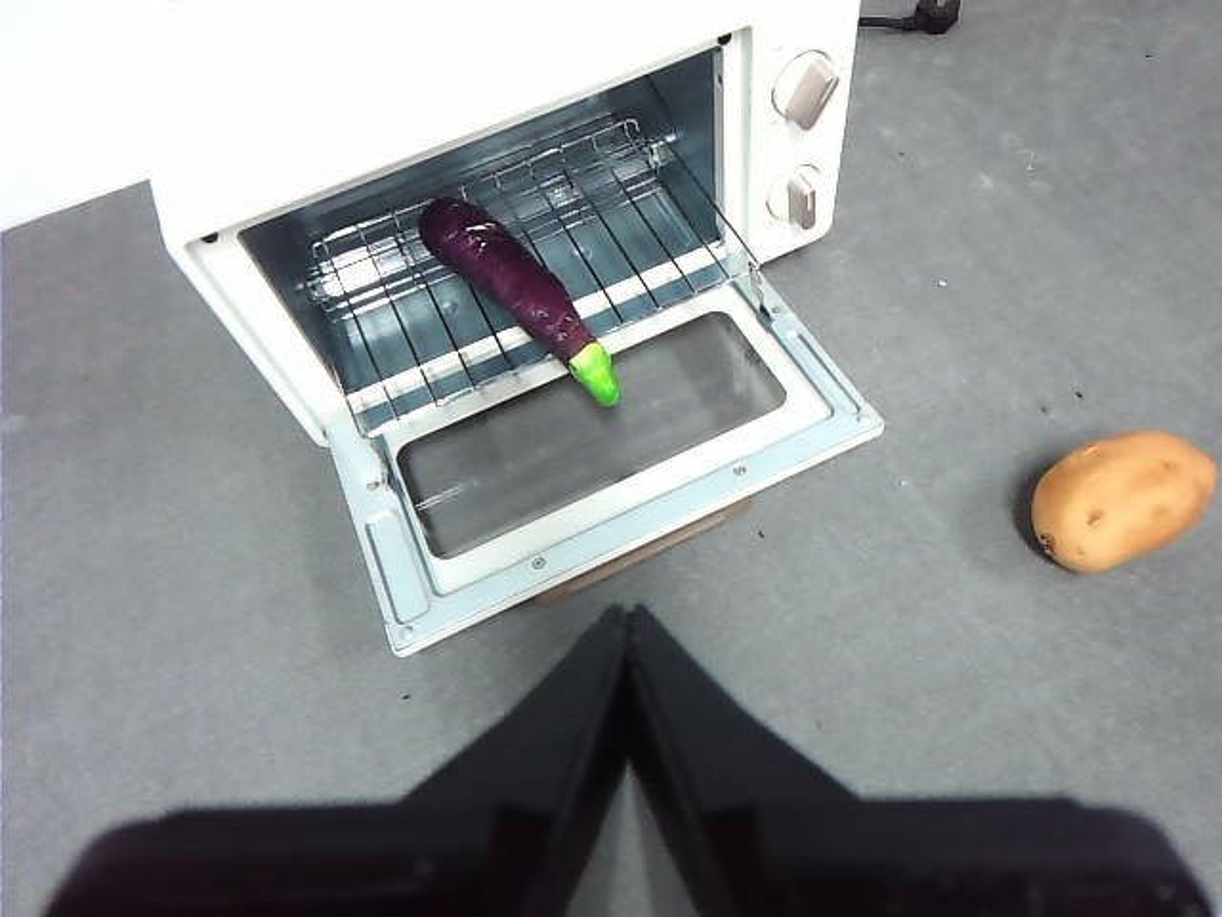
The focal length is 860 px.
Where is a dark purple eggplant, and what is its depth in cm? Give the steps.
Location: (510, 285)
Edges: (510, 314), (549, 271)
Size in the image = √((549 − 510)² + (314 − 271)²) = 58 px
Physical size ≈ 3.2 cm
Distance from the camera = focal length × physical size ÷ size in the image = 860 × 3.2 ÷ 58 = 47.4 cm
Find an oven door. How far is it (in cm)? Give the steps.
Location: (650, 511)
Edges: (363, 544), (812, 338)
Size in the image = √((812 − 363)² + (544 − 338)²) = 494 px
Physical size ≈ 28.6 cm
Distance from the camera = focal length × physical size ÷ size in the image = 860 × 28.6 ÷ 494 = 49.8 cm
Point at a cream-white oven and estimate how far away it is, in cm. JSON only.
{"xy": [459, 94], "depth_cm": 41.8}
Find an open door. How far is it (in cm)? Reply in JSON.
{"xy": [590, 461], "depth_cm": 54.7}
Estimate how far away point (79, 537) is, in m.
0.560
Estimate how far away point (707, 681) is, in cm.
10.1
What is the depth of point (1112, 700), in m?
0.438
